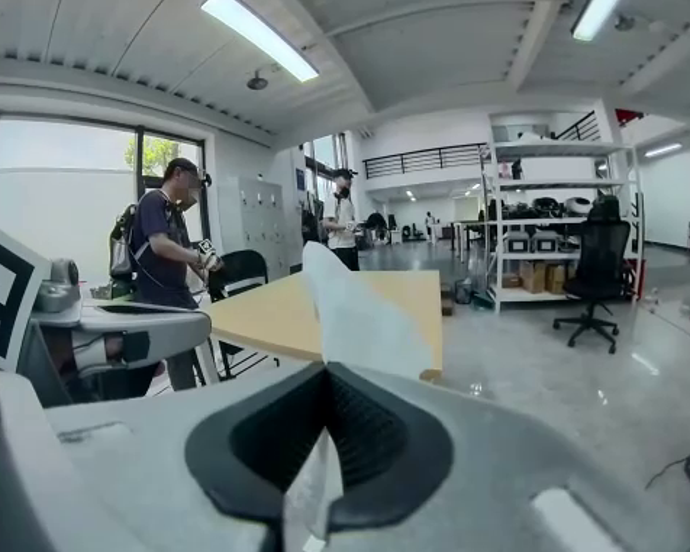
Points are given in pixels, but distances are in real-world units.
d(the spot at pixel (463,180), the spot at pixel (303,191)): 3.44m
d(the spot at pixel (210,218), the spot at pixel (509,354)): 3.54m
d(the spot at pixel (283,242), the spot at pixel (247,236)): 0.69m
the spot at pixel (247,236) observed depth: 2.43m
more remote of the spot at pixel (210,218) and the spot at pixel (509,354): the spot at pixel (210,218)
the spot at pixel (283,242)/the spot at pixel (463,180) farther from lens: the spot at pixel (463,180)
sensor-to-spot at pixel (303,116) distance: 2.71m
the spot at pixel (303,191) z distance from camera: 4.20m
